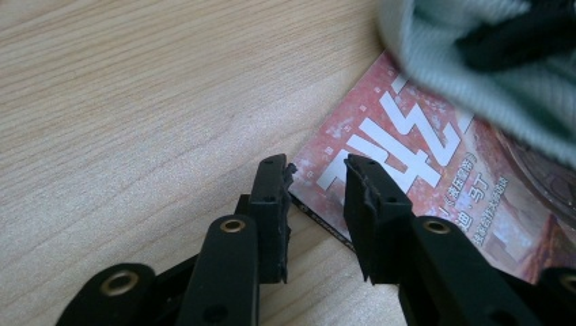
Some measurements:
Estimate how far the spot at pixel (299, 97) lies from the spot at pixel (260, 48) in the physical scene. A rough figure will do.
About 30 mm.

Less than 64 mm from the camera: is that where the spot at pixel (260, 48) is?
No.

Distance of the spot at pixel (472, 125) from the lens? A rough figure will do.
About 140 mm.

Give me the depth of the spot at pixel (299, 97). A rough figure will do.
About 131 mm.

